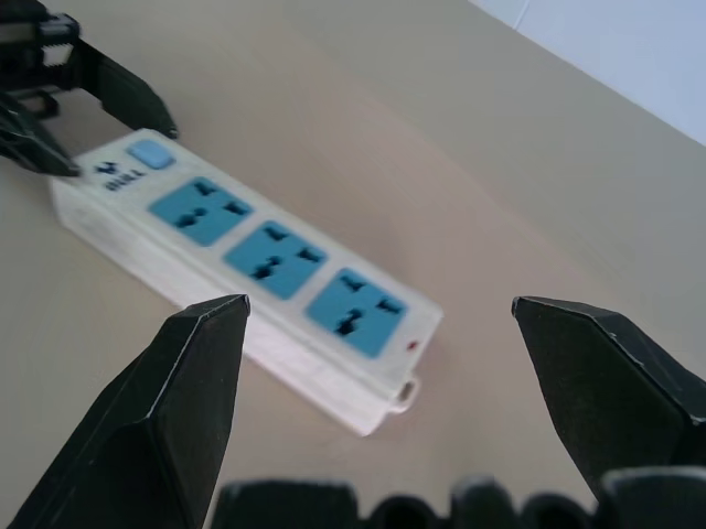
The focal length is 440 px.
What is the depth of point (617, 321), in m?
0.075
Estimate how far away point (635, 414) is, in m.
0.065
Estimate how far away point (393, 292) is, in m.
0.213
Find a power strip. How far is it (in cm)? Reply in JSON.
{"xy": [339, 331], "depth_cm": 19.2}
